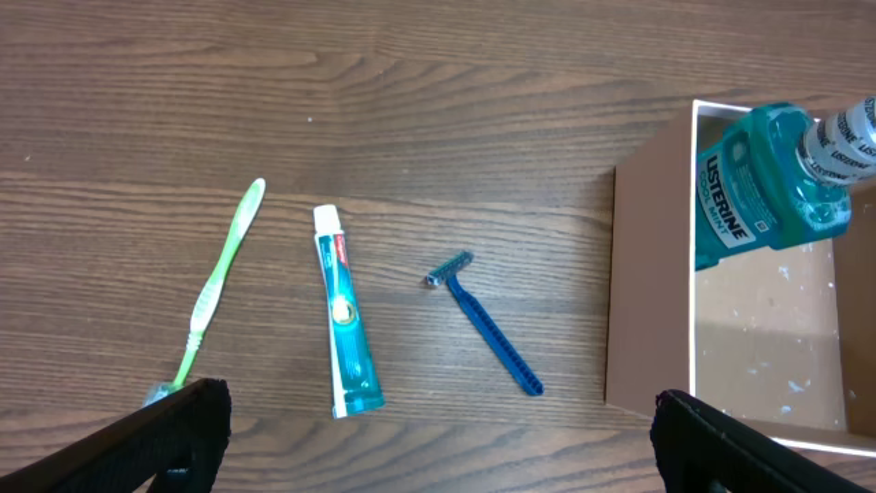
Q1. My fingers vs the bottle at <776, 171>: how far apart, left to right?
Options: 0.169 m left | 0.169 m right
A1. 0.169 m right

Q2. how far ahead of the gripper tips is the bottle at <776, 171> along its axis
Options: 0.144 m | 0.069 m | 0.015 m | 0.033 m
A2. 0.144 m

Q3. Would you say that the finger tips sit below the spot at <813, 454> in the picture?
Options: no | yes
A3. no

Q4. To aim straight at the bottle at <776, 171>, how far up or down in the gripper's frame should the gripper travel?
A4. 0.010 m up

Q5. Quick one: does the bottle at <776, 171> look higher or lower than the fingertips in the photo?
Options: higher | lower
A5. higher

